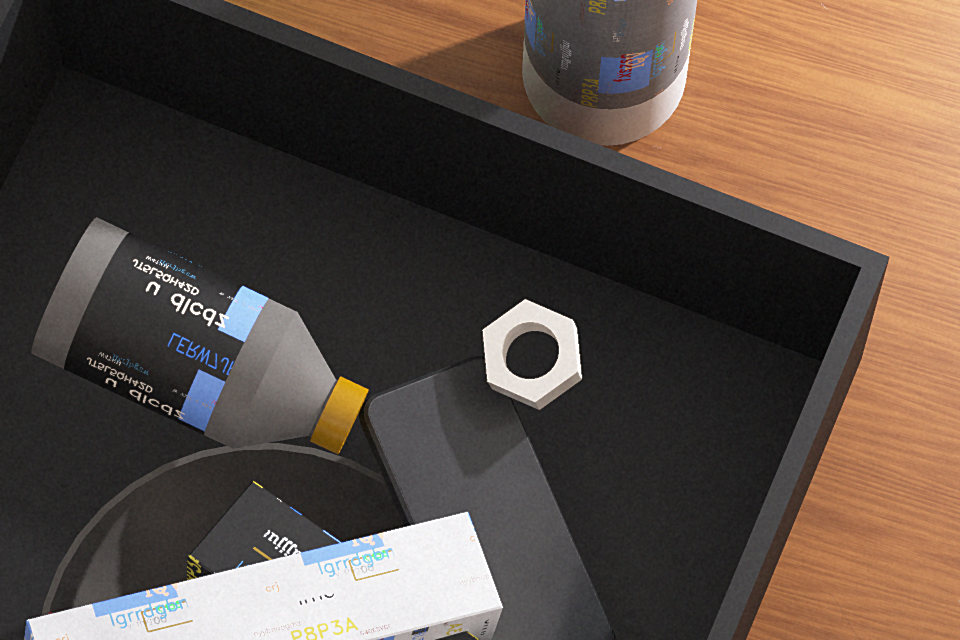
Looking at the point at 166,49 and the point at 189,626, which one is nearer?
the point at 189,626

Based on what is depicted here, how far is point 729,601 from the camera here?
5.351 ft

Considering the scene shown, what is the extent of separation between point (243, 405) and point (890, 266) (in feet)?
1.109

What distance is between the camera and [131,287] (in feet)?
5.390

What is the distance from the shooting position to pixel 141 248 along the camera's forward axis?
165.7 cm

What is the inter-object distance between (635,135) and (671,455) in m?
0.155

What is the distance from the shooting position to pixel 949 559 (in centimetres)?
176.5

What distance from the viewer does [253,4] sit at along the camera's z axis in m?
1.862

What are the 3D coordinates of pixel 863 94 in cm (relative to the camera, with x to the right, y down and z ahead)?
(17.7, -10.4, 184.8)

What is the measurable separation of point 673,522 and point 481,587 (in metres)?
0.163

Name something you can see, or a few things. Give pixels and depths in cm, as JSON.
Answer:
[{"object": "nut", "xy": [518, 325], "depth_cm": 169.2}]

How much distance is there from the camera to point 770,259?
1.717m

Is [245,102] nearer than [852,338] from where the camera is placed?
No

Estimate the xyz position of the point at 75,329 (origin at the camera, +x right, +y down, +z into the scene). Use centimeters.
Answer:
(-16.6, 0.4, 164.3)

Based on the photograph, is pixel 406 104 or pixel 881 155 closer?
pixel 406 104

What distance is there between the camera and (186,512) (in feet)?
5.689

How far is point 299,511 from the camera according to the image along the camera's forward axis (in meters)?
1.740

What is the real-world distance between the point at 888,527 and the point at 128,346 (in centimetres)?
35.9
